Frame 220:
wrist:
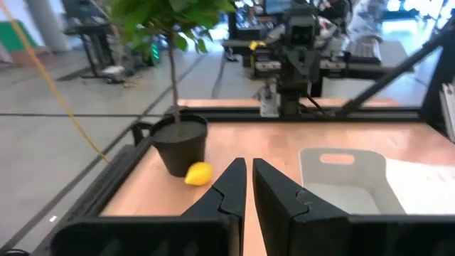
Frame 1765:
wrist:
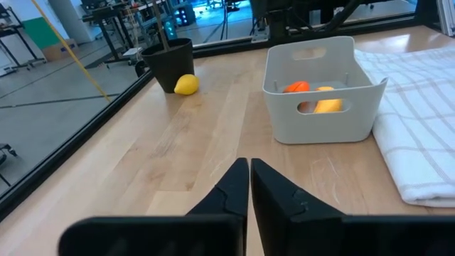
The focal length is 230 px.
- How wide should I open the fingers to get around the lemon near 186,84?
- About 46 mm across.
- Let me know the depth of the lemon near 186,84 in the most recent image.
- The depth is 499 mm.
